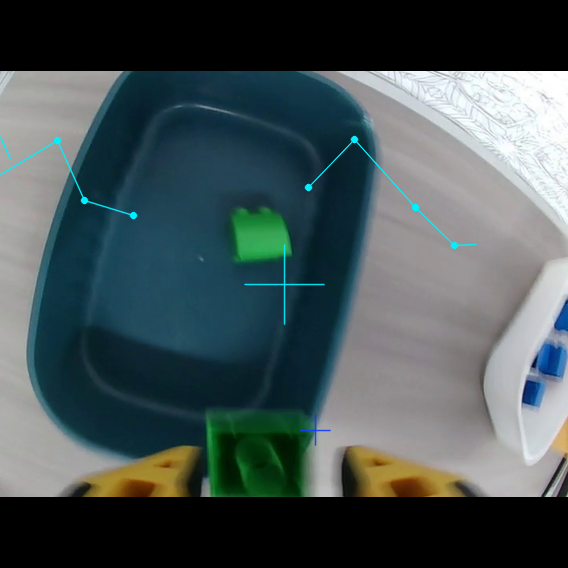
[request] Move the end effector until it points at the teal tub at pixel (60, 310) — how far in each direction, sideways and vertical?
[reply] 11.8cm left, then 0.6cm up
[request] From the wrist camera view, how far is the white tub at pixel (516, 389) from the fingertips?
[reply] 26.0cm
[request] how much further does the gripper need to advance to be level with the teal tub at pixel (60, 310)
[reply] 8.8cm
